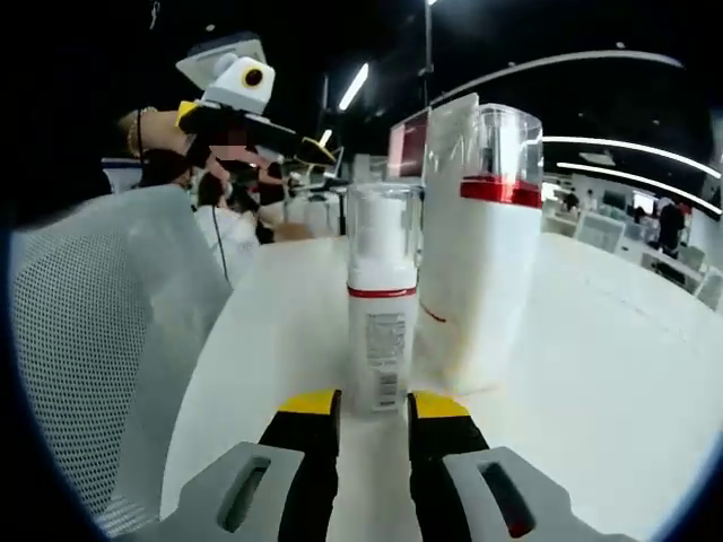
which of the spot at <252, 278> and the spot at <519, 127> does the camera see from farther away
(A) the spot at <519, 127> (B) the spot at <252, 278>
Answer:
(B)
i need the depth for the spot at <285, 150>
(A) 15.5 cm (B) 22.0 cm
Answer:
(B)
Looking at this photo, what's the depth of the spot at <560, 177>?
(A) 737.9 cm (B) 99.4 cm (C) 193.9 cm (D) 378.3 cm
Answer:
(D)
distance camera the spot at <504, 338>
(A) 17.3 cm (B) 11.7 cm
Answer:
(B)
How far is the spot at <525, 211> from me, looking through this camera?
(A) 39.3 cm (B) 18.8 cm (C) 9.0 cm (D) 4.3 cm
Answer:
(C)
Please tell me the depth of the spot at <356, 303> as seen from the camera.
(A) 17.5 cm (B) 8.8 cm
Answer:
(B)
